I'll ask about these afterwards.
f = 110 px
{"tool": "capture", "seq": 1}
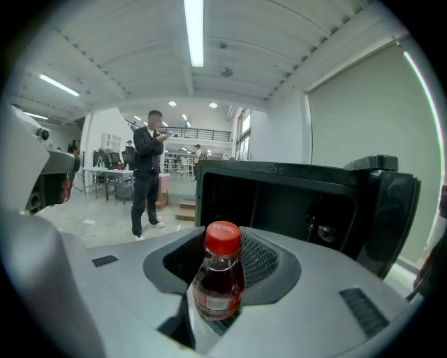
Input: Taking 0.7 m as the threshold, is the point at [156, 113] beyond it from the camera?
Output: yep
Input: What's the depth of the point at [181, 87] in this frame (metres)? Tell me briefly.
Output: 2.03 m.
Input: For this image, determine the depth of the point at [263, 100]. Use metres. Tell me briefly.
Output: Depth: 2.30 m.
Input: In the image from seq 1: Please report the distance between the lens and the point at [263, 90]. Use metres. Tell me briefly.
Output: It's roughly 1.96 m from the lens.
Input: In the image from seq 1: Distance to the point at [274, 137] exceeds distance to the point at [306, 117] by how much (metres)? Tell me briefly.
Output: 0.81 m more distance.
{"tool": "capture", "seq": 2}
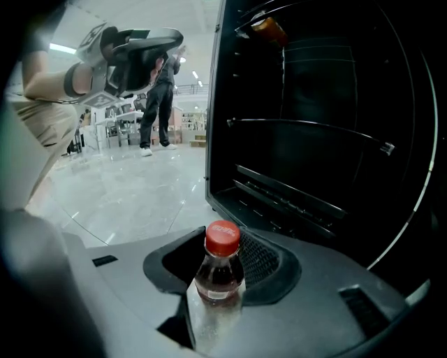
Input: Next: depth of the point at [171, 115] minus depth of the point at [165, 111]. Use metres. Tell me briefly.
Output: The gap is 0.60 m.
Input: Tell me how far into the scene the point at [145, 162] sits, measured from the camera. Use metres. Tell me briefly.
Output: That's 0.73 m.
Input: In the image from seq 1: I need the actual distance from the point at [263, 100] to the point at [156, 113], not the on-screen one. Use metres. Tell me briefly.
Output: roughly 2.49 m
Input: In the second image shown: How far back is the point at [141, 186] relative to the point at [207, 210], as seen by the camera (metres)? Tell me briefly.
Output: by 0.09 m
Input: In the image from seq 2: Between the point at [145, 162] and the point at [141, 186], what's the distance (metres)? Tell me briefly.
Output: Roughly 0.45 m.
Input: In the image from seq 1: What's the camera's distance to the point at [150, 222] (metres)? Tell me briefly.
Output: Maybe 1.37 m.
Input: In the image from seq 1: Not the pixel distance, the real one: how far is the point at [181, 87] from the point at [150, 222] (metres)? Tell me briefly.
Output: Somewhere around 2.96 m.
